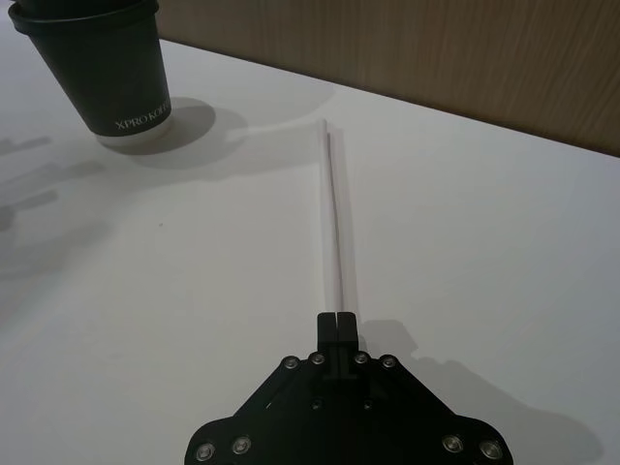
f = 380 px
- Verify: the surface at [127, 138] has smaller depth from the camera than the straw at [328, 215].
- No.
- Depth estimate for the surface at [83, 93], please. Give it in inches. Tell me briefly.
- The estimated depth of the surface at [83, 93] from the camera is 10.2in.
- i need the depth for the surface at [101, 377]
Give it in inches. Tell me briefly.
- In this image, the depth of the surface at [101, 377] is roughly 6.6in.
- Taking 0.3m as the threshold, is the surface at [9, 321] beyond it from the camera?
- No.
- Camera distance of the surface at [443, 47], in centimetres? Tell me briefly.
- From the lens, the surface at [443, 47] is about 29.9cm away.
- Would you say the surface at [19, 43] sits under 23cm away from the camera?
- No.
